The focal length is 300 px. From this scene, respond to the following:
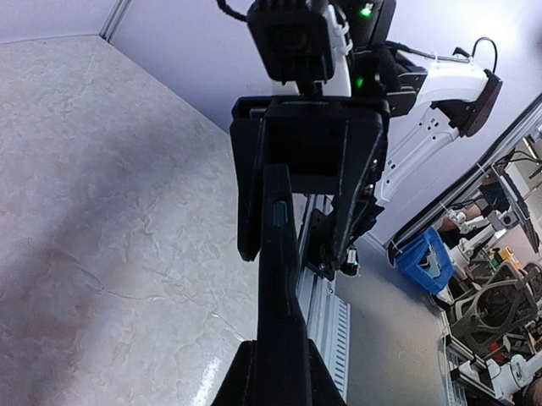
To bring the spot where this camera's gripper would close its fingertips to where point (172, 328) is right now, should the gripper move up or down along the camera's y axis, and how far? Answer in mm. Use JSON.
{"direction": "down", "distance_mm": 79}

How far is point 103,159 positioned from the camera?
1.230 feet

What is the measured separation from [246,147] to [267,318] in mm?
113

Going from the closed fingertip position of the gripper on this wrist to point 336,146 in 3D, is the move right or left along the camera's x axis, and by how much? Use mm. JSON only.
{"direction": "right", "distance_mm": 37}

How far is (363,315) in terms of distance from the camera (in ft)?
1.69

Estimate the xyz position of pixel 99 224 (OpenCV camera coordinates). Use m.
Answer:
(-0.198, 0.024, 0.305)

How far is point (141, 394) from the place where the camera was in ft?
0.69

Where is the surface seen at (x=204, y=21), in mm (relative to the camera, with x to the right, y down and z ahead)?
(-166, -449, 632)

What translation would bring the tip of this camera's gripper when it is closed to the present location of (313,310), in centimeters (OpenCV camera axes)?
(6.3, 11.5, 34.5)

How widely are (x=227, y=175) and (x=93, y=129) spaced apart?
0.26m

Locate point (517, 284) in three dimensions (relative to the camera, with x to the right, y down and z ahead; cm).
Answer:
(167.0, 55.0, 149.9)

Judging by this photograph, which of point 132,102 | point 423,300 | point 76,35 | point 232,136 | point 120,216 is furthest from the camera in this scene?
point 423,300

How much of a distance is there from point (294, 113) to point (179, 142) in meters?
0.41

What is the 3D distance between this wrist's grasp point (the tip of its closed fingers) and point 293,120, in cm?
12.3

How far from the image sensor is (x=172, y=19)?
2.103ft

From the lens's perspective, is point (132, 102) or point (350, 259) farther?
point (350, 259)

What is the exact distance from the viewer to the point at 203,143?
579mm

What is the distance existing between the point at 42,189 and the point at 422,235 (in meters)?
0.83

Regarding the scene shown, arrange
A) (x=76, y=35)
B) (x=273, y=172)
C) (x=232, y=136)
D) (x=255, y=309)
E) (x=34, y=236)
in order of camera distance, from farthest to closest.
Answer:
1. (x=76, y=35)
2. (x=255, y=309)
3. (x=34, y=236)
4. (x=232, y=136)
5. (x=273, y=172)

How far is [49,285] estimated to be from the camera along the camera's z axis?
220 millimetres

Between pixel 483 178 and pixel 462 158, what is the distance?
7.9 cm

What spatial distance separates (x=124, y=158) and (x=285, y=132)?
1.064 ft

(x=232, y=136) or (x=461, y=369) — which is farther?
(x=461, y=369)

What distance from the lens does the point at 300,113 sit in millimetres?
167

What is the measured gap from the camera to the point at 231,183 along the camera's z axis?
545 millimetres

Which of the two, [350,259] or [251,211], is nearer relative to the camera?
[251,211]

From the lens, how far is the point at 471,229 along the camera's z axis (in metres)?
1.13
